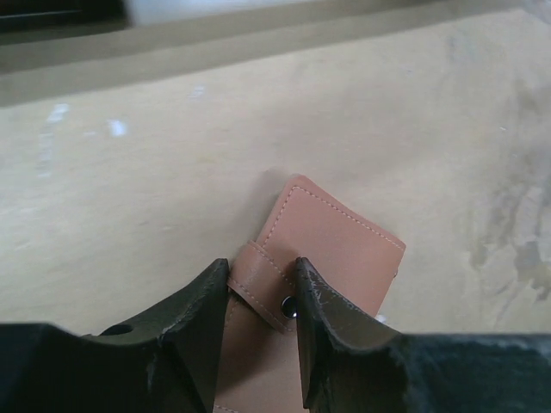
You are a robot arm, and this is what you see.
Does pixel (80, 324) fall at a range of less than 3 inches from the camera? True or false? False.
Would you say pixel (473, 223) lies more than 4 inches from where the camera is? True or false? True.
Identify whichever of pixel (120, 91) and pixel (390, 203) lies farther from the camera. Pixel (390, 203).
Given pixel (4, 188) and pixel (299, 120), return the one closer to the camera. Pixel (4, 188).
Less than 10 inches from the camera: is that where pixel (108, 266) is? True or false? True.
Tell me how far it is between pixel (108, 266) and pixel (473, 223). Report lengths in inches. 8.1 inches.
